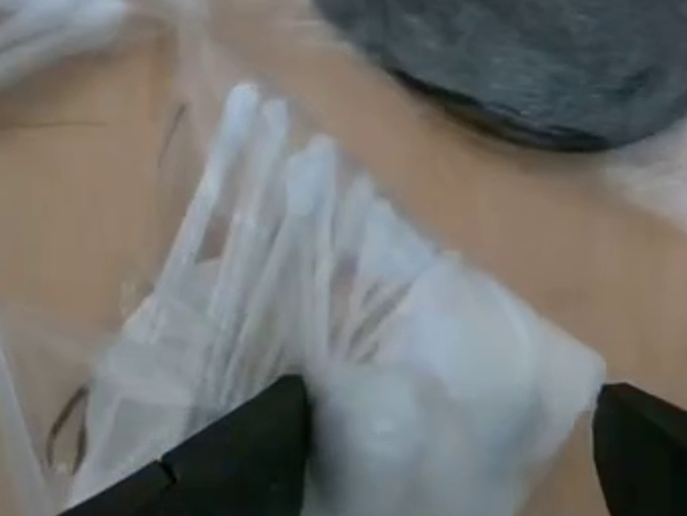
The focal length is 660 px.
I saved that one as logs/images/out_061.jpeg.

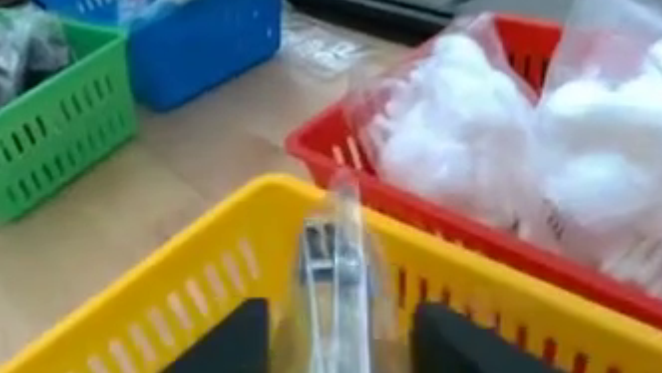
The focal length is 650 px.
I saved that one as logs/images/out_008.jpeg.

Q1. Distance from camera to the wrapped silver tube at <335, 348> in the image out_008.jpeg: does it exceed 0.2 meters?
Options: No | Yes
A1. No

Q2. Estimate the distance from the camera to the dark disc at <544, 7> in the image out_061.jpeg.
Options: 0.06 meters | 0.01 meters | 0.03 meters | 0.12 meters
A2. 0.12 meters

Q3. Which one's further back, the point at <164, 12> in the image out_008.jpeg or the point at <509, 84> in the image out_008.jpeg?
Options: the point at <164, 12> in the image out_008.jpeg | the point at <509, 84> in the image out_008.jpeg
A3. the point at <164, 12> in the image out_008.jpeg

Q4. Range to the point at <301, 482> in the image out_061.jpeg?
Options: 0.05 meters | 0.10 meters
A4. 0.10 meters

